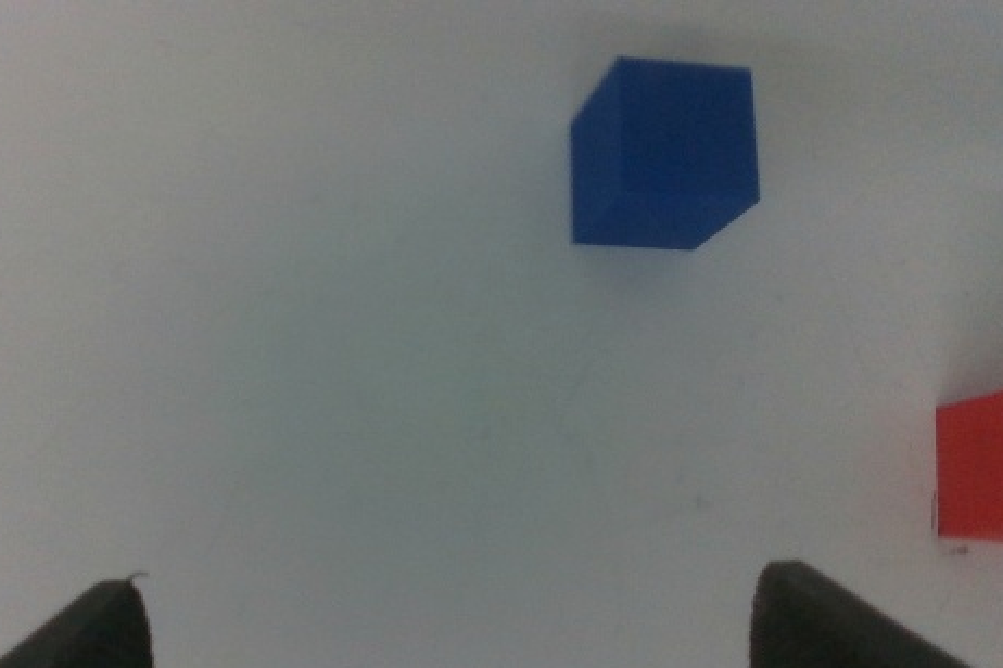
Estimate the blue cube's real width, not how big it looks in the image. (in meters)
0.070

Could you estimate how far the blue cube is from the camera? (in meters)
0.336

